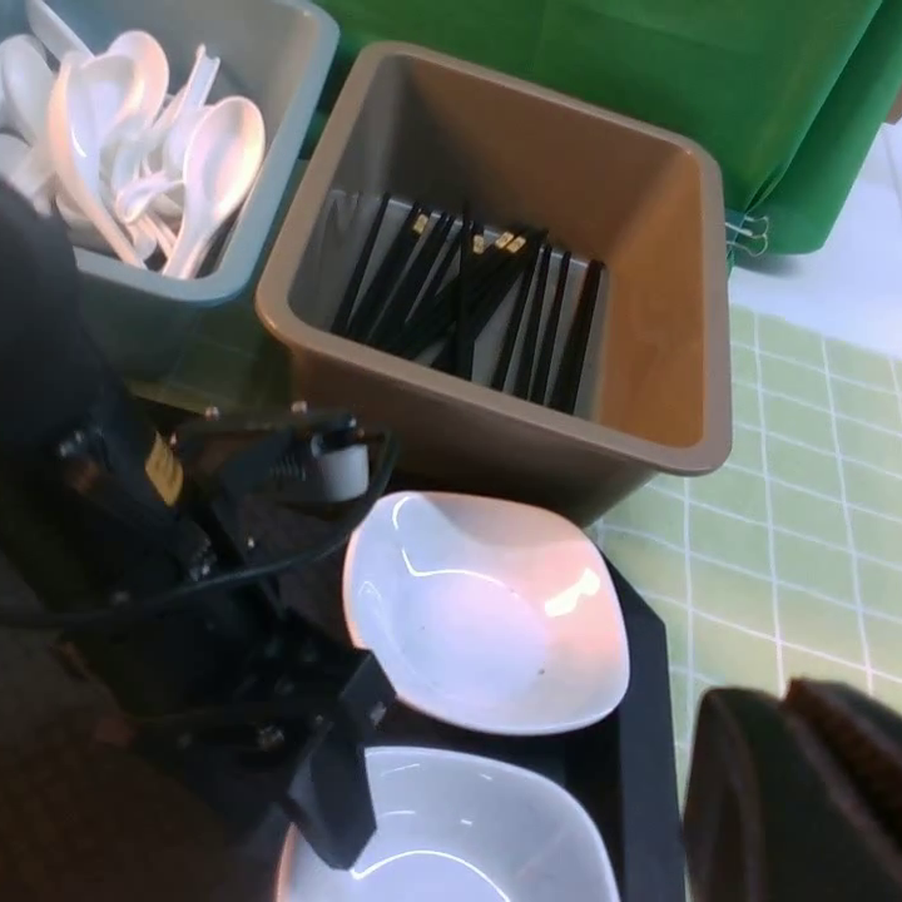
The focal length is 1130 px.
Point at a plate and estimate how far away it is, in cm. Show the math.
Position in the image: (480, 596)
Edges: (344, 604), (622, 624)
Span in the image = sqrt((622 - 344)**2 + (624 - 604)**2) = 279 px
Physical span ~ 12.5 cm
Distance from the camera = focal length * physical span / span in the image = 1130 * 12.5 / 279 = 50.6 cm
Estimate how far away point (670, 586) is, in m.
0.576
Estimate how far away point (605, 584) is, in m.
0.519
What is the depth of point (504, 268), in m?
0.712
